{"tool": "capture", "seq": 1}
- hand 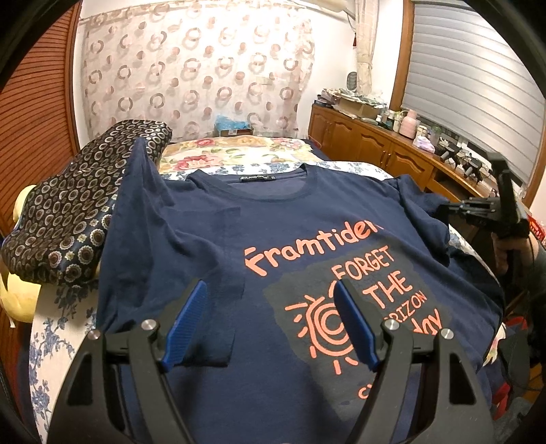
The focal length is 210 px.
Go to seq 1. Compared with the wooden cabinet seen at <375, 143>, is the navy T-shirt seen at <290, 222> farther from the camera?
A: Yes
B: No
B

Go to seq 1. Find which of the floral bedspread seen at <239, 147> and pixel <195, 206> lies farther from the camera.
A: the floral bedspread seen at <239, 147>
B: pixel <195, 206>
A

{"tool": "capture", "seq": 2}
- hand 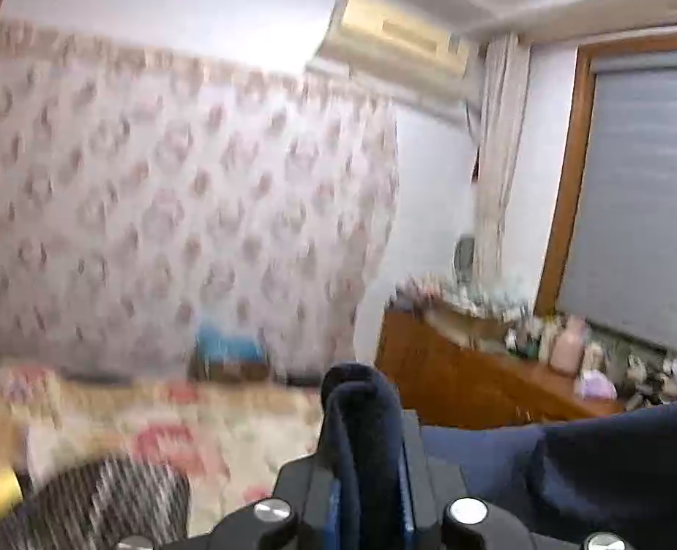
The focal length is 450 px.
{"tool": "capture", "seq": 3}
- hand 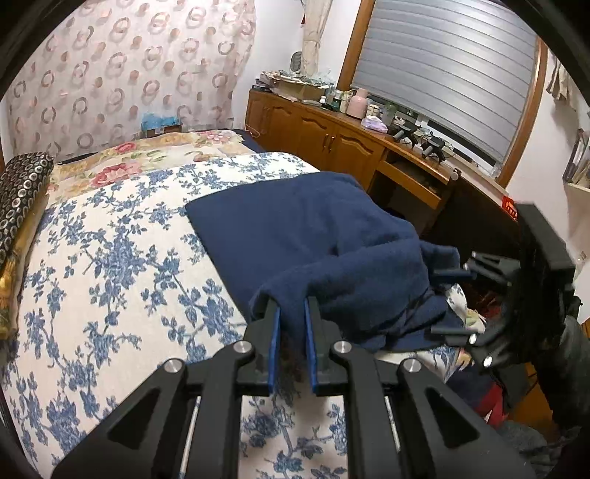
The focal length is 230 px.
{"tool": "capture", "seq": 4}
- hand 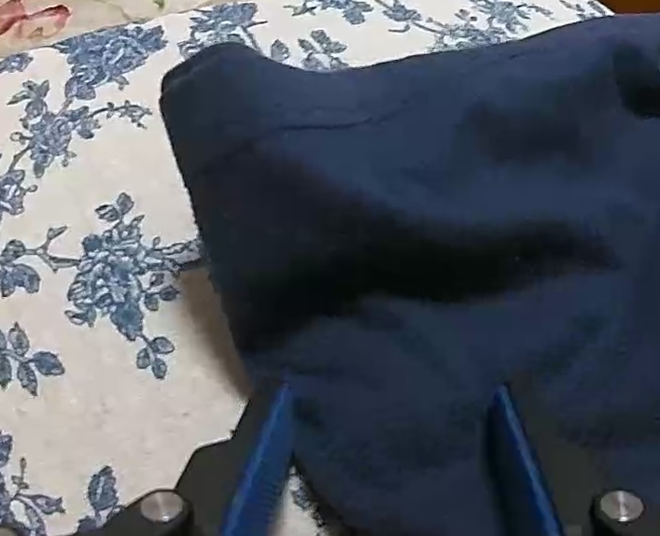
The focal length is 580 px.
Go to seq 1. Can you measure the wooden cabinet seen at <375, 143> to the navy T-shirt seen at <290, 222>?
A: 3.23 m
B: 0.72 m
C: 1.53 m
C

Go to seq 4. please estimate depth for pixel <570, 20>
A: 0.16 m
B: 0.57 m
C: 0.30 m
C

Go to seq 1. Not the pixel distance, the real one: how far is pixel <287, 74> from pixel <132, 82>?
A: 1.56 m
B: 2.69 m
A

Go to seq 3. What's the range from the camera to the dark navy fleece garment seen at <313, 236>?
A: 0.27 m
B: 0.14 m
A

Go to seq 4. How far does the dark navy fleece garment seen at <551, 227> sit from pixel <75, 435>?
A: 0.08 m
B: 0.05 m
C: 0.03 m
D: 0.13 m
D

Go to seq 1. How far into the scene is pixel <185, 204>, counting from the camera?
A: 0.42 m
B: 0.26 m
B

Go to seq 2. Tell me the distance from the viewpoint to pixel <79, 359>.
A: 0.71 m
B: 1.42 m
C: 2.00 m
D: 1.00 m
C

